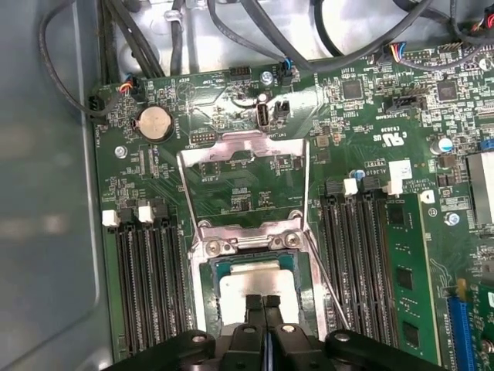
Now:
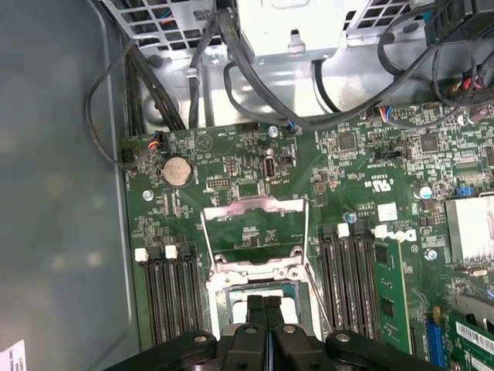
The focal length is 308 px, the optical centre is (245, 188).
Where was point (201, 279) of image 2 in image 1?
[182, 250]
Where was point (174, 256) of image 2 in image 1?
[149, 219]
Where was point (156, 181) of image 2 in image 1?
[131, 136]
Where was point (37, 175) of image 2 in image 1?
out of view
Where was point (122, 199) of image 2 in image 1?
[90, 156]
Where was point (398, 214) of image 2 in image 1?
[413, 172]
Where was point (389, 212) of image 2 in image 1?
[402, 170]
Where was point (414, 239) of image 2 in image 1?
[432, 201]
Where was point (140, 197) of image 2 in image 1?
[111, 154]
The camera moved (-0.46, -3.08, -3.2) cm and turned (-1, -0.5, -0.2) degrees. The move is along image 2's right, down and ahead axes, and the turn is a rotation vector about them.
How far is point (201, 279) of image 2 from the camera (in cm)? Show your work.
Same point in image 1: (182, 250)
Lens distortion: small
With the camera's turn undone = (182, 250) rotated by (1, 0.5, 0.2) degrees = (185, 244)
Disparity in y = 244 - 279 = -35 px
Pixels from centre = 244 - 188 = 56 px
Depth = (focal length * move down - pixels from centre * move ahead) / disparity = (308 * (-3.08) - 56 * (-3.2)) / (-35) = (-948.64 - (-179.2)) / (-35) = -769.44 / (-35) = 22.0 cm
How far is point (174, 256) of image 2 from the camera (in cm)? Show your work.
Same point in image 1: (149, 219)
Lens distortion: small
With the camera's turn undone = (149, 219) rotated by (1, 0.5, 0.2) degrees = (152, 213)
Disparity in y = 213 - 256 = -43 px
Pixels from centre = 213 - 188 = 25 px
Depth = (focal length * move down - pixels from centre * move ahead) / disparity = (308 * (-3.08) - 25 * (-3.2)) / (-43) = (-948.64 - (-80)) / (-43) = -868.64 / (-43) = 20.2 cm
